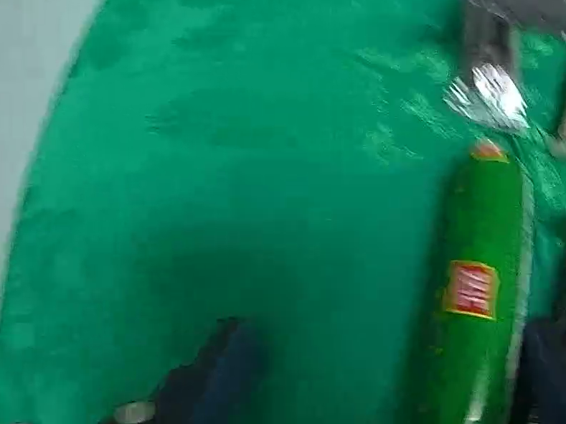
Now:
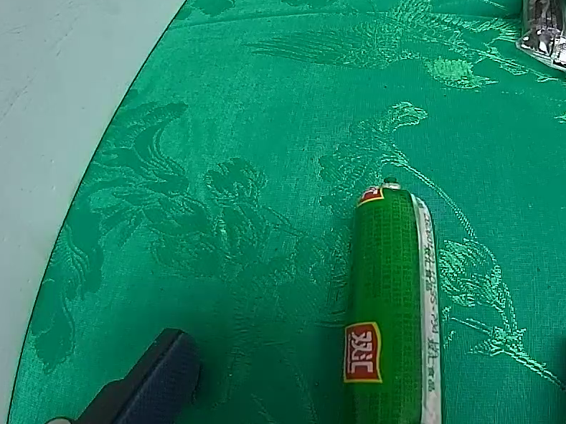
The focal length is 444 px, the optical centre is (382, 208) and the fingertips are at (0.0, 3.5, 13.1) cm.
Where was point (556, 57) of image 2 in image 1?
[496, 107]
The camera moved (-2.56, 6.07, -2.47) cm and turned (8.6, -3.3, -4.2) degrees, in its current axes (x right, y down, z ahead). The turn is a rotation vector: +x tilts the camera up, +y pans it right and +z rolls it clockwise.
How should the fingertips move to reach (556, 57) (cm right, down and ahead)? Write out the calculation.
Same point in image 1: (496, 107)
Lens distortion: too large to triangulate
Estimated depth ≈ 18.4 cm
Right of the camera ≈ 8.0 cm
Down from the camera ≈ -6.9 cm
Offset = (right, down, depth) - fingertips = (8.0, -6.9, 18.4) - (0.0, 3.5, 13.1) = (8.0, -10.4, 5.3) cm
If I closed now, would that point be between the fingertips? no
